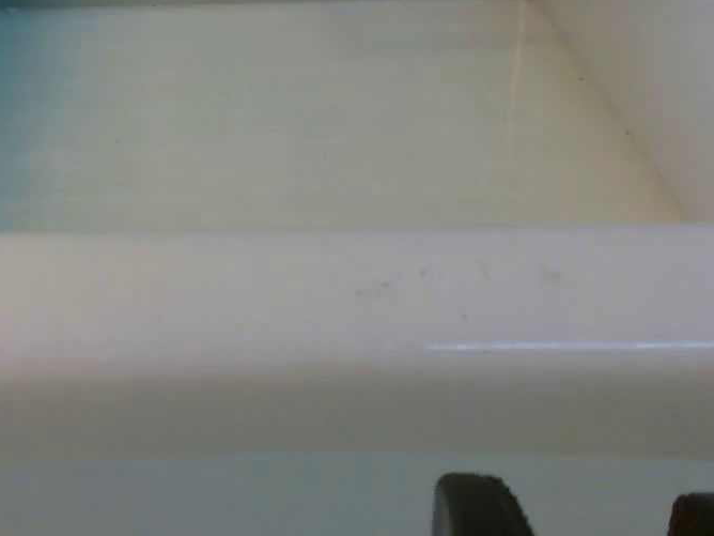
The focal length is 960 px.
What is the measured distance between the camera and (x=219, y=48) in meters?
0.522

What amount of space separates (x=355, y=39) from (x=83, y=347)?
17.09 inches

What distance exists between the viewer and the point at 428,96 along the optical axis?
479mm

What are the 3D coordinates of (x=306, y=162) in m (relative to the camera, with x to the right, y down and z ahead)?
(-0.022, -0.047, 0.428)

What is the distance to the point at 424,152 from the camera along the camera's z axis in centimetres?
43.7

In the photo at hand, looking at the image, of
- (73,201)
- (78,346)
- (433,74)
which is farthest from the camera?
(433,74)

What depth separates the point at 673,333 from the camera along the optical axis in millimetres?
129

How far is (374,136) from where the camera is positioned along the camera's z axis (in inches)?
17.61

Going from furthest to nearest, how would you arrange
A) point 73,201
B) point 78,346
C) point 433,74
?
point 433,74
point 73,201
point 78,346

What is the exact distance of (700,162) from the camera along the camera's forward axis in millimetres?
386

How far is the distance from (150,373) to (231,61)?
0.408 meters

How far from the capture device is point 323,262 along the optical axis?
0.135m

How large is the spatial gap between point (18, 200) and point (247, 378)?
305mm

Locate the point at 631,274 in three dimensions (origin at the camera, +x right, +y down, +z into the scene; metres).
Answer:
(0.037, 0.001, 0.136)

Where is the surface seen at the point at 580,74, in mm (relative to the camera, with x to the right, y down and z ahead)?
(109, -95, 495)

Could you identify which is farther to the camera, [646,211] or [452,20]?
[452,20]

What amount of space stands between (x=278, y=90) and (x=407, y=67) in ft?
0.229

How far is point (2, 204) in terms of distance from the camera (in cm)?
39.3

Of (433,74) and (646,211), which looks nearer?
(646,211)

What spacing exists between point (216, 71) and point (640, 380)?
405 mm

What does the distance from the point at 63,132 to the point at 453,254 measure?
348 millimetres

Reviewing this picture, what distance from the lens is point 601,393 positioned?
12.9 cm

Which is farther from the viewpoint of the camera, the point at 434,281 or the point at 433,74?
the point at 433,74
